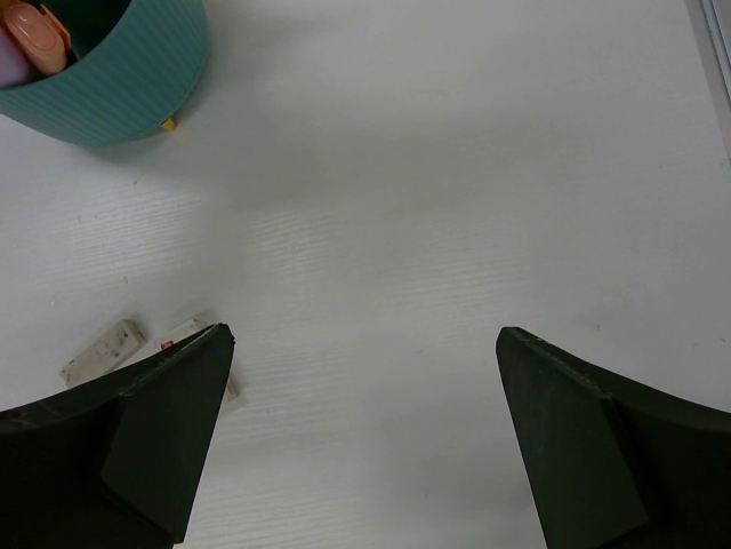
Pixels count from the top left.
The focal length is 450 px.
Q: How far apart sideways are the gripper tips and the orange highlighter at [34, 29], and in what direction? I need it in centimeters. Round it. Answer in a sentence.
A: Relative to the jaws, the side-to-side position of the orange highlighter at [34, 29] is 14 centimeters to the left.
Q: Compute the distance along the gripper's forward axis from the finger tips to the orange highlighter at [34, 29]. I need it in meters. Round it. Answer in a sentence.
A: The along-axis distance from the fingertips to the orange highlighter at [34, 29] works out to 0.12 meters.
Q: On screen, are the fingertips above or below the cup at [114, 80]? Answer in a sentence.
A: In the photo, the fingertips are below the cup at [114, 80].
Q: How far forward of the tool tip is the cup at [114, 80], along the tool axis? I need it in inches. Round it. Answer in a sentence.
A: Only counting the approach direction, the cup at [114, 80] is forward of the fingertip plane by 6 inches.
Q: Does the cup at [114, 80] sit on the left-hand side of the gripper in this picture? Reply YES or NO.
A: YES
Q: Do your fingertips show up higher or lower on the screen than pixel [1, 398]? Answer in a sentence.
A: The fingertips are higher in the 2D image.
